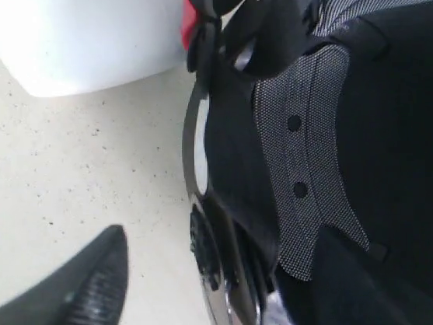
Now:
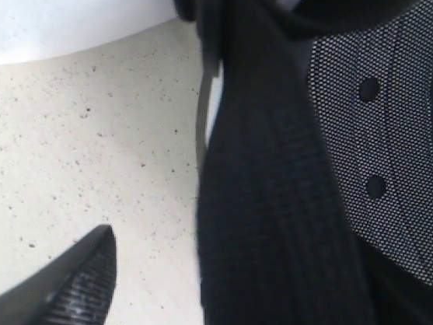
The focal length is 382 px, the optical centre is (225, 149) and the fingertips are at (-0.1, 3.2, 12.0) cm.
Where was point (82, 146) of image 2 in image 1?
[91, 155]
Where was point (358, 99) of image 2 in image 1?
[287, 129]
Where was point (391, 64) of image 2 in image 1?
[308, 107]
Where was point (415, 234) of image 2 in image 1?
[327, 223]
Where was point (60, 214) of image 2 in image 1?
[73, 201]
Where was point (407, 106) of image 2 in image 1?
[320, 136]
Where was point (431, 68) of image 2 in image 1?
[335, 111]
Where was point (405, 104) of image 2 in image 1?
[318, 134]
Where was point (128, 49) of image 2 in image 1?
[129, 90]
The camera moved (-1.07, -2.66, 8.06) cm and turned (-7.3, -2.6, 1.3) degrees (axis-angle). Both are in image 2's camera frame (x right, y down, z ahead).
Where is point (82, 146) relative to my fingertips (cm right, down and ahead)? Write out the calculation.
Match in image 1: (91, 155)
Lens distortion: small
Corrected for the turn = (91, 155) rotated by (7.3, 2.6, -1.3) degrees = (109, 109)
Shift in y = 109 − 146 = -37 px
Pixels from centre = 109 − 149 = -40 px
Depth = (focal length × move down − pixels from centre × move ahead) ÷ shift = (382 × (-2.66) − (-40) × 8.06) ÷ (-37) = (-1016.12 − (-322.4)) ÷ (-37) = -693.72 ÷ (-37) = 18.7 cm
Right of the camera = (x − centre x) × depth ÷ focal length = (82 − 225) × 18.7 ÷ 382 = -7.0 cm
Down from the camera = (y − centre y) × depth ÷ focal length = (146 − 149) × 18.7 ÷ 382 = -0.1 cm
From the fingertips = (right, down, depth) − fingertips = (-7.0, -0.1, 18.7) − (-0.1, 3.2, 12.0) = (-6.9, -3.3, 6.7) cm
Between the fingers? no
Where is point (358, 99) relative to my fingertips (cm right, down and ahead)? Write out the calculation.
Match in image 1: (287, 129)
Lens distortion: small
Corrected for the turn = (287, 129) rotated by (7.3, 2.6, -1.3) degrees = (305, 78)
Shift in x = 305 − 358 = -53 px
Pixels from centre = 305 − 225 = 80 px
Depth = (focal length × move right − pixels from centre × move ahead) ÷ shift = (382 × (-1.07) − 80 × 8.06) ÷ (-53) = (-408.74 − 644.8) ÷ (-53) = -1053.54 ÷ (-53) = 19.9 cm
Right of the camera = (x − centre x) × depth ÷ focal length = (358 − 225) × 19.9 ÷ 382 = 6.9 cm
Down from the camera = (y − centre y) × depth ÷ focal length = (99 − 149) × 19.9 ÷ 382 = -2.6 cm
From the fingertips = (right, down, depth) − fingertips = (6.9, -2.6, 19.9) − (-0.1, 3.2, 12.0) = (7.0, -5.8, 7.9) cm
Between the fingers? no
